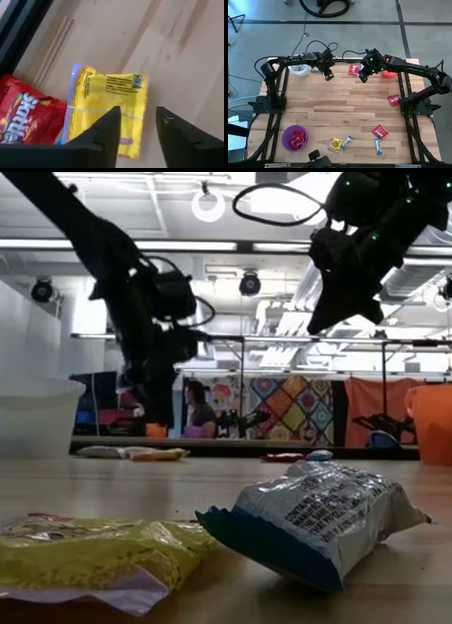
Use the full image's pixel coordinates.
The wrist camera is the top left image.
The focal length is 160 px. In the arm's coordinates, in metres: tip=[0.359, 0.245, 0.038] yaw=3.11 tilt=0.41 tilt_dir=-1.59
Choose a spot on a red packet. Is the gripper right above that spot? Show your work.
Red packet: pixel (20, 117)
Spot straight below the gripper: (137, 111)
Offset right in the picture: about -0.105 m
Offset up in the picture: about -0.005 m
Picture right, in the arm's axes = (cos(yaw), sin(yaw)) = (cos(3.11), sin(3.11)) = (-1.000, 0.032)
Picture up, in the arm's axes = (-sin(yaw), cos(yaw)) = (-0.032, -1.000)
Move = offset right * picture right + offset up * picture up = -0.105 * (-1.000, 0.032) + (-0.005) * (-0.032, -1.000) = (0.105, 0.002) m
New position = tip + move = (0.359, 0.245) + (0.105, 0.002) = (0.464, 0.247) m
Distance to move = sqrt(0.105^2 + 0.002^2) = 0.105 m
Lined up (within 0.02 m)? 0.105 >= 0.02, so no
